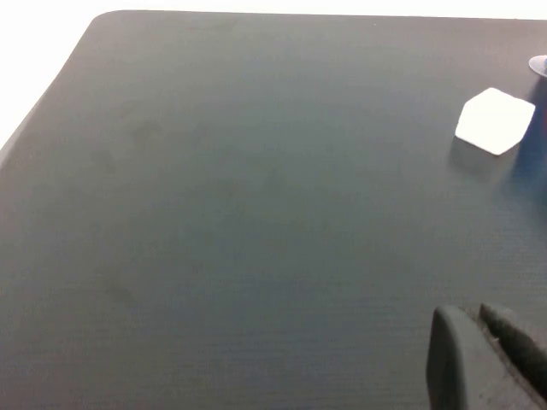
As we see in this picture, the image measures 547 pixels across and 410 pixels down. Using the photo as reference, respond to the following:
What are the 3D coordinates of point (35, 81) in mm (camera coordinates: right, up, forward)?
(-245, 132, 537)

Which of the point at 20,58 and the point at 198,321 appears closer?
the point at 198,321

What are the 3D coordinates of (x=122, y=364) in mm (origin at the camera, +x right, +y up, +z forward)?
(-65, -66, 223)

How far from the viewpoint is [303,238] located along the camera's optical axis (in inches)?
11.41

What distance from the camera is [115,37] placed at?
511mm

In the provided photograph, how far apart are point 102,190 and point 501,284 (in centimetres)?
23.1

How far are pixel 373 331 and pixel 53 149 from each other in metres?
0.244

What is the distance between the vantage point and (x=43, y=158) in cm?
34.2

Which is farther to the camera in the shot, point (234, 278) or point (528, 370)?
point (234, 278)

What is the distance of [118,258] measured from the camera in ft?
0.893

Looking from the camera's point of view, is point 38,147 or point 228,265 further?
point 38,147

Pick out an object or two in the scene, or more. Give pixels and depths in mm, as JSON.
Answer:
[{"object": "white cube", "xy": [495, 122], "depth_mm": 359}]

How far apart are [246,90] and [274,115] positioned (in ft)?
0.153

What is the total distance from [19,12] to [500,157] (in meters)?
0.499

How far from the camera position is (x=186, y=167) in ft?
1.115

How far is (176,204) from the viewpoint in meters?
0.309

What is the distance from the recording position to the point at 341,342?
0.236 m

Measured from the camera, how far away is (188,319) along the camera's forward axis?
24.3 centimetres
